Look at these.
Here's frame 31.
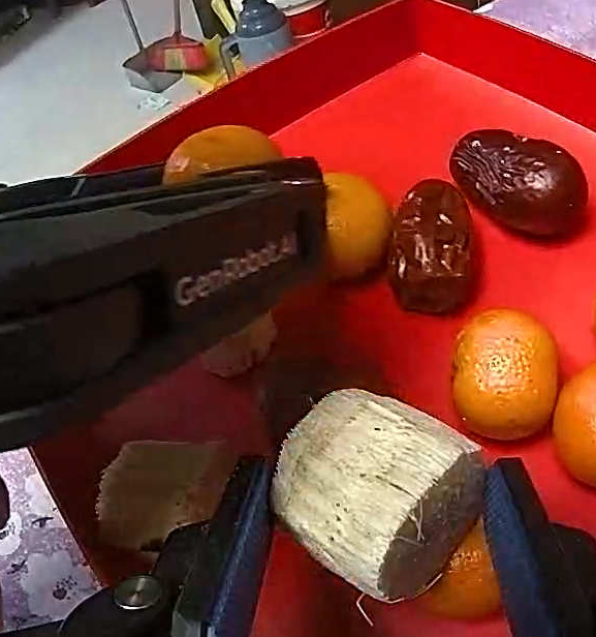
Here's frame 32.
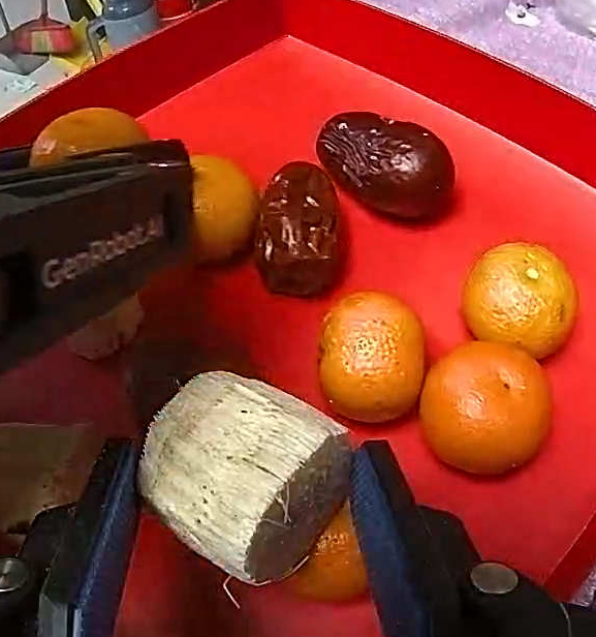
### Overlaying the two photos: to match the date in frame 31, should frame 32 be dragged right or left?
Right.

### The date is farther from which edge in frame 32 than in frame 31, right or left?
Right.

